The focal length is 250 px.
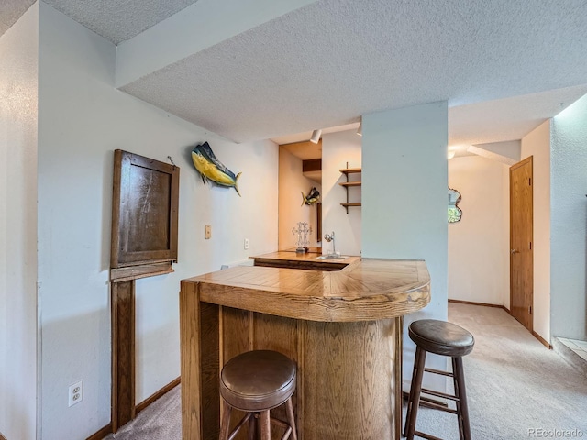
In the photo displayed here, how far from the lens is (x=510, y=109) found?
8.24 ft

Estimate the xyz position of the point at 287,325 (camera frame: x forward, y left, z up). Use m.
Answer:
(1.24, 0.03, -0.53)

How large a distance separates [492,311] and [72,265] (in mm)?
5089

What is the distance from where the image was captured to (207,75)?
4.99ft

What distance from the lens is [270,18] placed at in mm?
1110

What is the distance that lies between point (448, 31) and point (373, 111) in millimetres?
840

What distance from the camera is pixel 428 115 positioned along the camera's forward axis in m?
1.88

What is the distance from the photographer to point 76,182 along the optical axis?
1480 mm

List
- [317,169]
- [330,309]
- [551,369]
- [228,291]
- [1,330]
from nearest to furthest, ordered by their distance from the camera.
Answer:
[330,309]
[228,291]
[1,330]
[551,369]
[317,169]

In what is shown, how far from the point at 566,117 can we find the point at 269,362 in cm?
384

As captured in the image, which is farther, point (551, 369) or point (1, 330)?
point (551, 369)

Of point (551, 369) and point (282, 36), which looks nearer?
point (282, 36)

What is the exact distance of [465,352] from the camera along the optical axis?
4.48 feet

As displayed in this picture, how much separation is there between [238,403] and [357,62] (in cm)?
172

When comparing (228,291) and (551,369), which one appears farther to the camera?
(551,369)

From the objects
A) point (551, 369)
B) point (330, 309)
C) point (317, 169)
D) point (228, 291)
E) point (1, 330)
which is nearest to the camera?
point (330, 309)

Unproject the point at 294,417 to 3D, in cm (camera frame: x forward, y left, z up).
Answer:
(122, -1, -97)

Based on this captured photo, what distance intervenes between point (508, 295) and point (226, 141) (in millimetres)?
4630

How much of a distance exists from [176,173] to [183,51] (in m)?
0.94

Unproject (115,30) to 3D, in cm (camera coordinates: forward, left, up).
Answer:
(156, 112, 119)

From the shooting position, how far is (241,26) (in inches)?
46.6

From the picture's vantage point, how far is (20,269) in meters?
1.42

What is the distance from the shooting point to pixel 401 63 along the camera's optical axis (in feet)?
4.58
